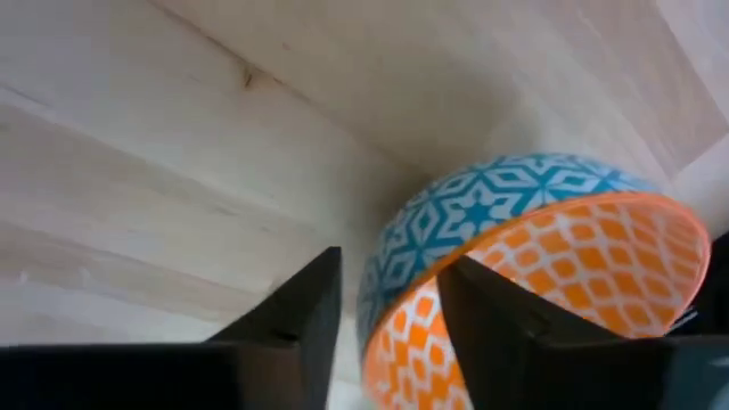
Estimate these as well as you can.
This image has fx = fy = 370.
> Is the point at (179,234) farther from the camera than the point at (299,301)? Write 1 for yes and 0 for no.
1
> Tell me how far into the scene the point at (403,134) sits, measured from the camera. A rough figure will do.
14 centimetres.
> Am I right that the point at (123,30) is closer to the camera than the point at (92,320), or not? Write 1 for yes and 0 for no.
1
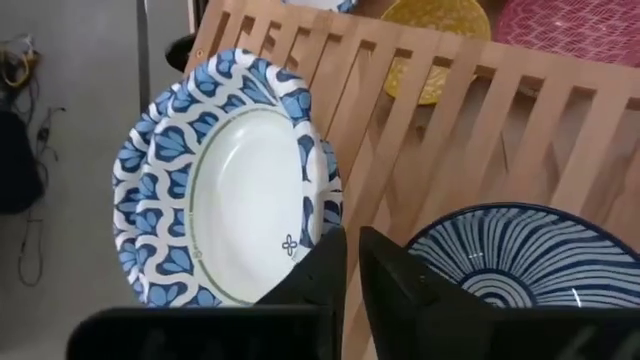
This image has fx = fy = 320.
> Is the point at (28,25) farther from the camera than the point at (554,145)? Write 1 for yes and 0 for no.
1
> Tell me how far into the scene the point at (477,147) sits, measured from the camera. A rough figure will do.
20 centimetres.
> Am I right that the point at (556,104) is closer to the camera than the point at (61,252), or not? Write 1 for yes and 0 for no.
1
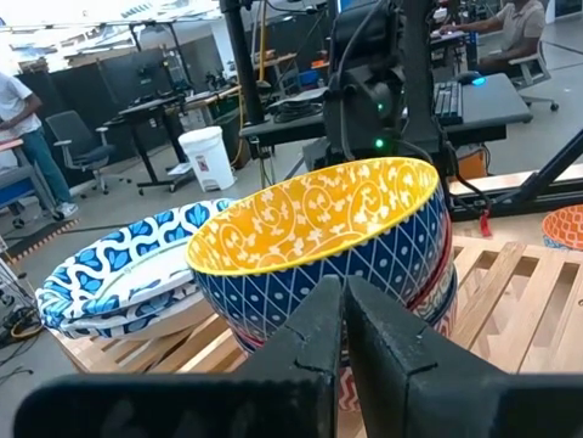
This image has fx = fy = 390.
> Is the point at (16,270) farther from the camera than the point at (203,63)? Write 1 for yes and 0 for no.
0
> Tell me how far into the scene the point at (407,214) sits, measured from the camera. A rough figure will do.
14 centimetres.
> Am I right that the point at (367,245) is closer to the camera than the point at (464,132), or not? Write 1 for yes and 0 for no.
1
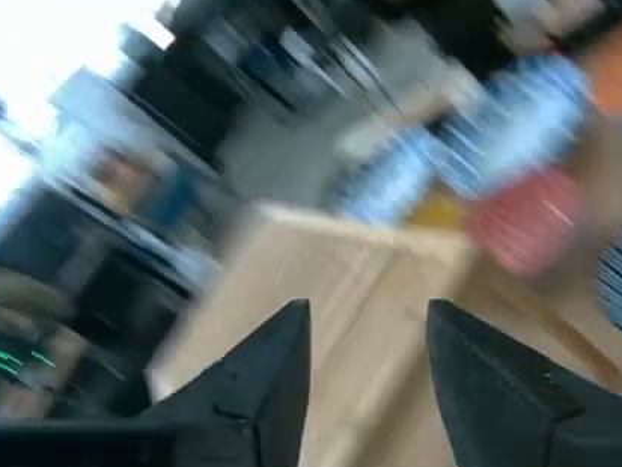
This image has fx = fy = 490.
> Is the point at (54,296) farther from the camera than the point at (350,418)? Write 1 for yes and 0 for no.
1
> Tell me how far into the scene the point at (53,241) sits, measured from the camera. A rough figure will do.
343 centimetres.
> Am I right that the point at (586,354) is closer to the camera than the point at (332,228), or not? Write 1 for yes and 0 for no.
1
